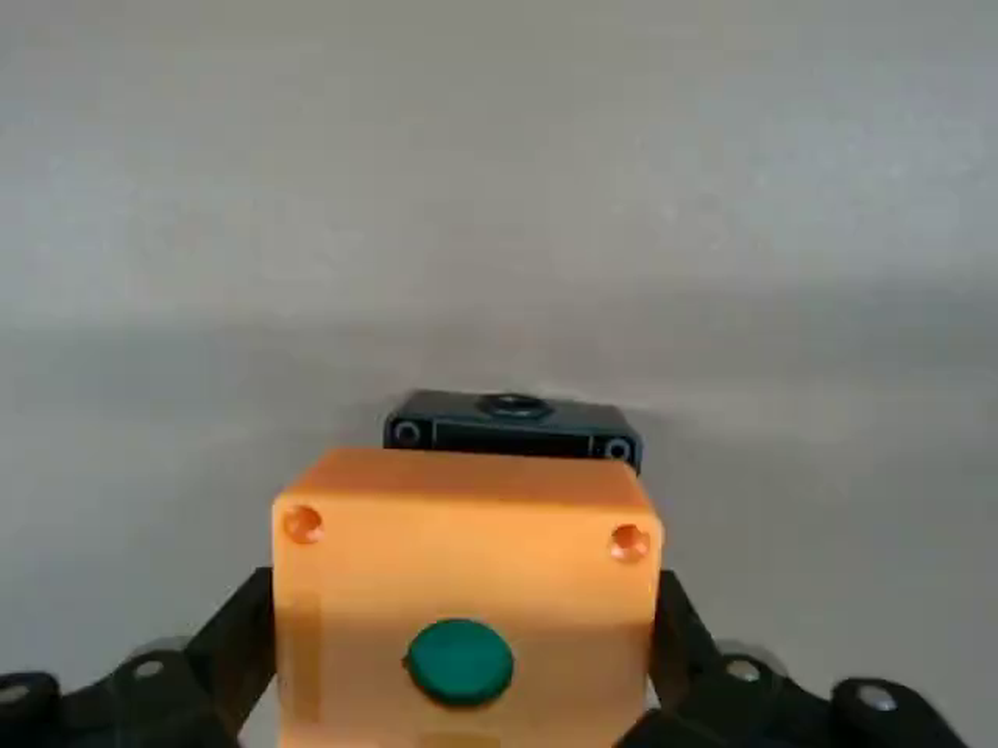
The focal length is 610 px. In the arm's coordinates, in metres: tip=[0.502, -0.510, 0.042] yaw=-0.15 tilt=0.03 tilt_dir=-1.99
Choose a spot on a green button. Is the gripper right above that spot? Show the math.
Green button: pixel (459, 656)
Spot straight below the gripper: (469, 578)
Error right in the picture ≈ 0.002 m
Error up in the picture ≈ 0.003 m
Picture right, in the arm's axes = (cos(yaw), sin(yaw)) = (cos(-0.15), sin(-0.15)) = (0.989, -0.149)
Picture up, in the arm's axes = (-sin(yaw), cos(yaw)) = (0.149, 0.989)
Move = error right · picture right + error up · picture up = 0.002 · (0.989, -0.149) + 0.003 · (0.149, 0.989) = (0.002, 0.003) m
Goal = tip + move = (0.502, -0.510) + (0.002, 0.003) = (0.504, -0.507) m
Length of the move = √(0.002² + 0.003²) = 0.004 m
Lined up (within 0.02 m)? 0.004 < 0.02, so yes
